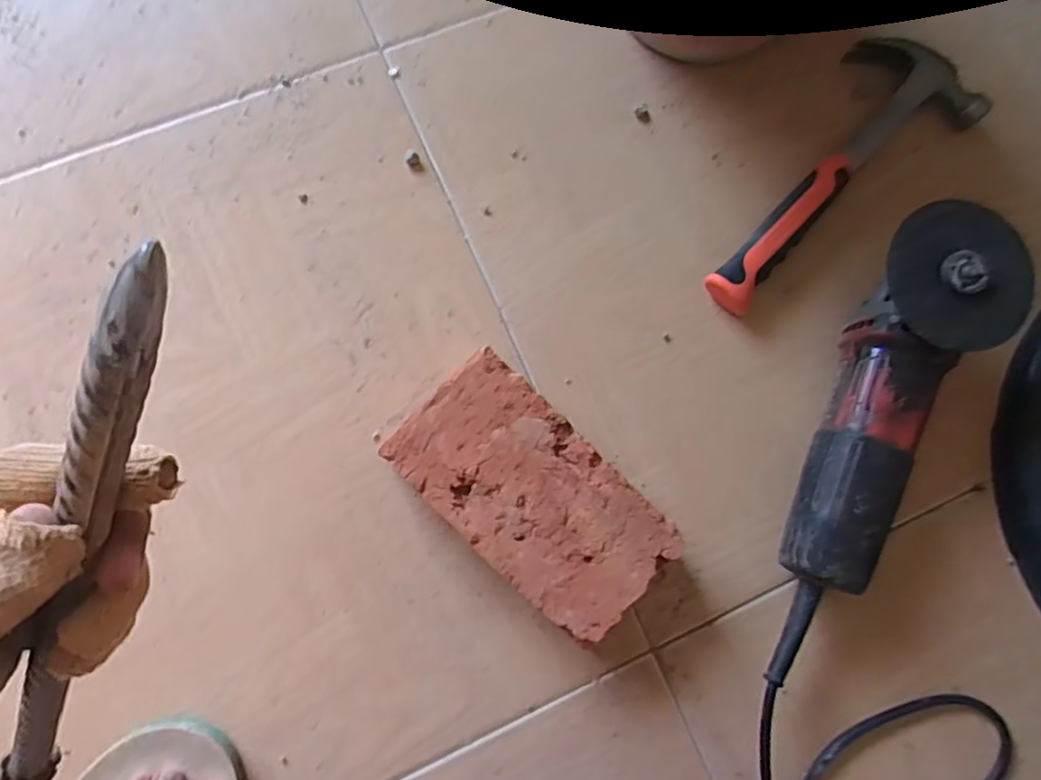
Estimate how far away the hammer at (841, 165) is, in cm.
49.7
